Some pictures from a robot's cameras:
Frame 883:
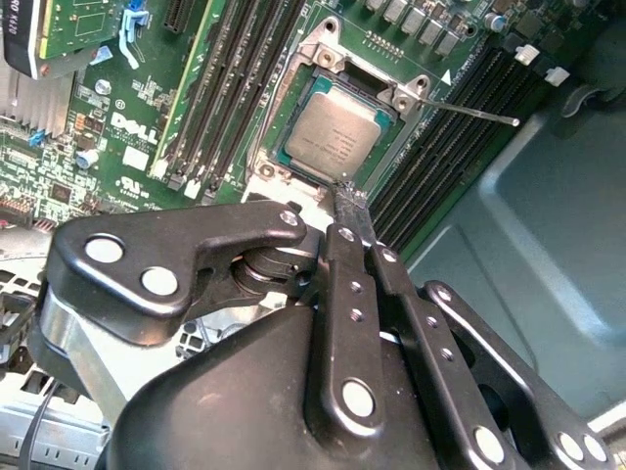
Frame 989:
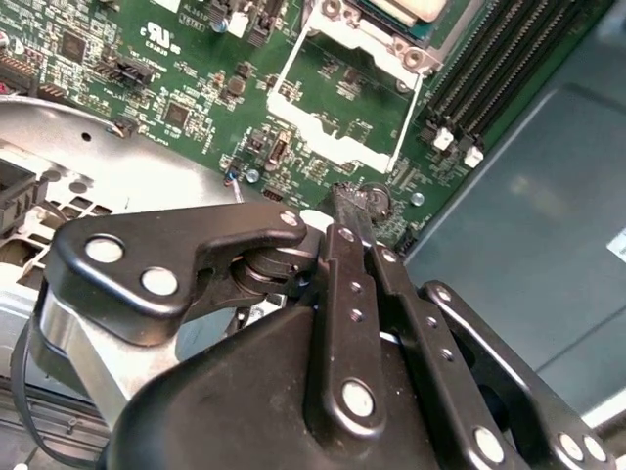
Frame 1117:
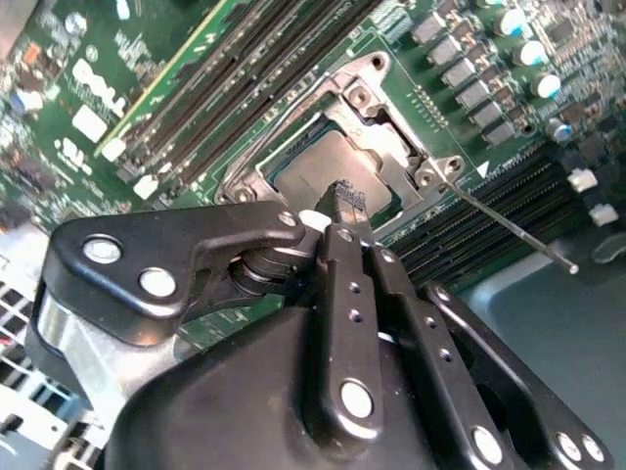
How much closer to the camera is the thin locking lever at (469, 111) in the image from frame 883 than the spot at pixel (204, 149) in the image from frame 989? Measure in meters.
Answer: 0.060
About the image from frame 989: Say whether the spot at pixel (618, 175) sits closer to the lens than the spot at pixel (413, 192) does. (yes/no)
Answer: Yes.
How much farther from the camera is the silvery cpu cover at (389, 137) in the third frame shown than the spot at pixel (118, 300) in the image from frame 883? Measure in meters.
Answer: 0.096
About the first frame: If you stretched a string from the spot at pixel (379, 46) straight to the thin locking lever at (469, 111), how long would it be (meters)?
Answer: 0.062
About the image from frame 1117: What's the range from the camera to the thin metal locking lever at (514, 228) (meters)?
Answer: 0.130
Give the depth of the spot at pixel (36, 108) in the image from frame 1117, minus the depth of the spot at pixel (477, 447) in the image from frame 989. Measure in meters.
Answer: 0.110
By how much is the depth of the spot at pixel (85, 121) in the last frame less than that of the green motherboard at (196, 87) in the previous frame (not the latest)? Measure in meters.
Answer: 0.028
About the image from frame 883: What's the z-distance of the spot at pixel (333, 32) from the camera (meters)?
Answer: 0.190
